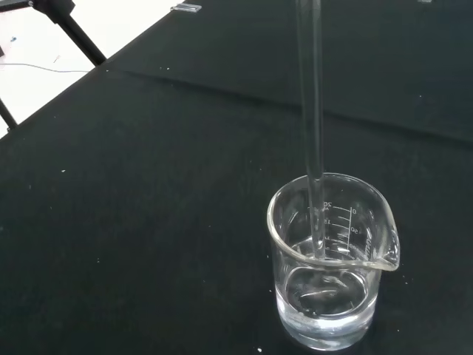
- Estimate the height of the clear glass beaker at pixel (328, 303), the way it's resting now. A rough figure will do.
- Around 4 inches
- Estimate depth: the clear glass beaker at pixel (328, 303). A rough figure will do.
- Around 11 inches
